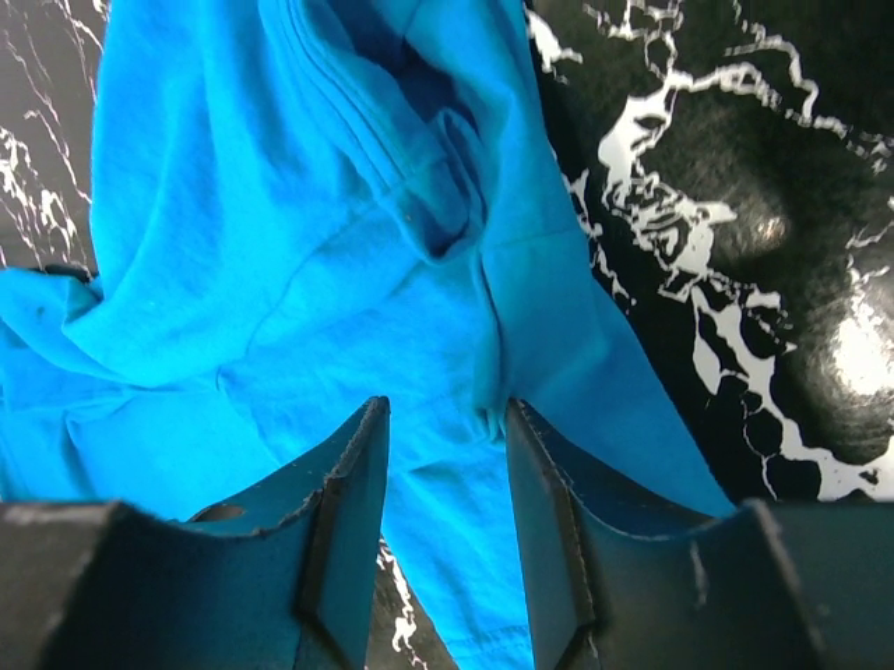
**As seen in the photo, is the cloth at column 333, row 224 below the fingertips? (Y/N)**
N

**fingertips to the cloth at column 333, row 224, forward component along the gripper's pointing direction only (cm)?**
5.8

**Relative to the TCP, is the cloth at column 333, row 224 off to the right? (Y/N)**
N

